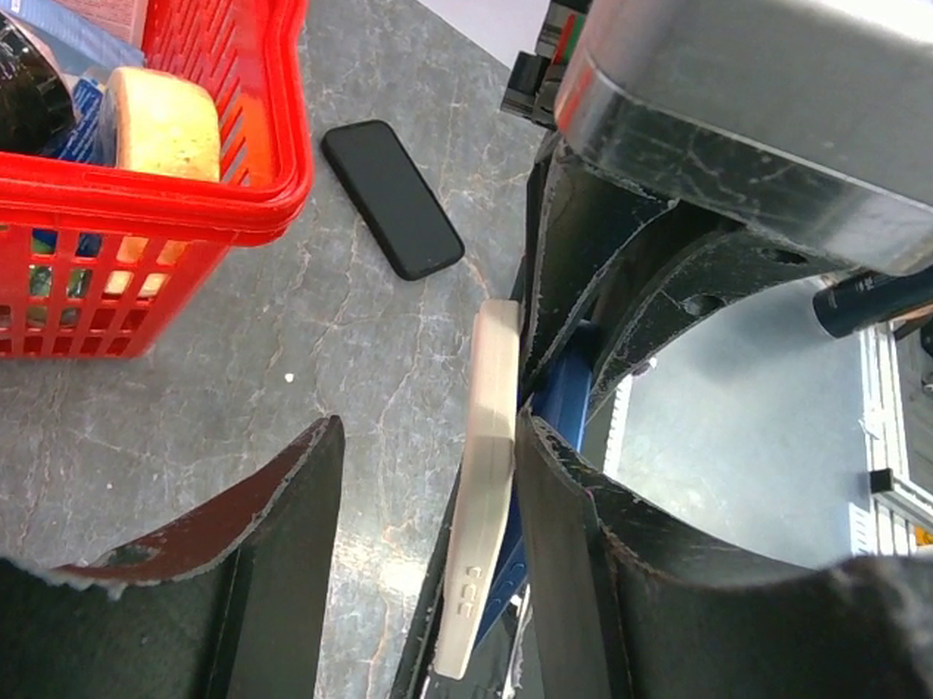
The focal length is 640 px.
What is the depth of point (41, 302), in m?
0.294
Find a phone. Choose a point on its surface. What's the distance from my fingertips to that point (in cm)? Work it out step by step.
Where the fingertips would meet: at (429, 427), depth ≈ 14.9 cm
Phone: at (364, 150), depth ≈ 56.5 cm
Forward = object depth - fingertip depth = 56.5 - 14.9 = 41.6 cm
Right of the fingertips ≈ -6.3 cm
Down from the fingertips ≈ -19.4 cm
Distance = √(forward² + right² + down²) = √(41.6² + (-6.3)² + (-19.4)²) = 46.3 cm
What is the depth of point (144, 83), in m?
0.276
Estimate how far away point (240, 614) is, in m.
0.068
